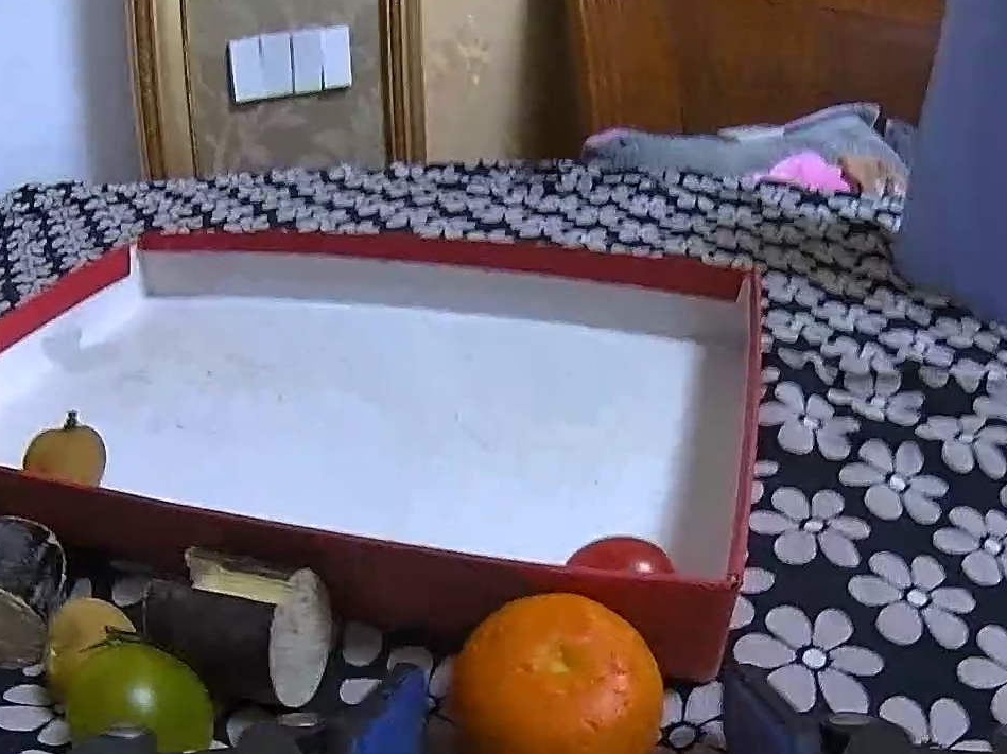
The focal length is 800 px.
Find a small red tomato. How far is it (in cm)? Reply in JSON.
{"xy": [620, 547], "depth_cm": 18.5}
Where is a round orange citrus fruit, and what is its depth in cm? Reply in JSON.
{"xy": [555, 682], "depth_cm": 14.0}
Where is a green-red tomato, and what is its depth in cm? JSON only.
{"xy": [124, 682], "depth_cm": 13.8}
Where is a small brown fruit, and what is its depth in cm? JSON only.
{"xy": [65, 452], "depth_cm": 21.8}
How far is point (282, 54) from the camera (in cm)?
90.3
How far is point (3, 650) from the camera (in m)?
0.17
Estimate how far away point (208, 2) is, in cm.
81.3
